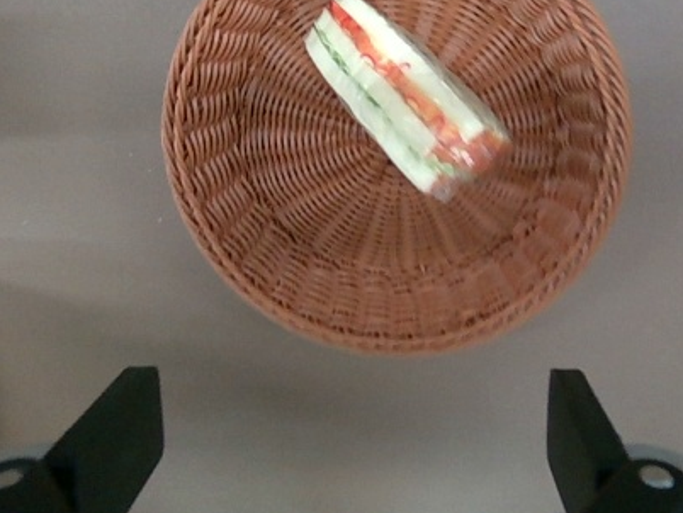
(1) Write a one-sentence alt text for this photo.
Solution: A wrapped sandwich sits in a round brown basket on a plain grey surface, with two black gripper fingers at the bottom.
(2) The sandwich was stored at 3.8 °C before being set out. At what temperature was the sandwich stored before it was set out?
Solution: 3.8 °C
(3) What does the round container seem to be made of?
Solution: Woven wicker or rattan
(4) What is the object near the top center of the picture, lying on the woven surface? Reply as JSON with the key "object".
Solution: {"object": "sandwich"}
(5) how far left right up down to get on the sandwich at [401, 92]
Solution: 0.9 cm right and 5.9 cm up.
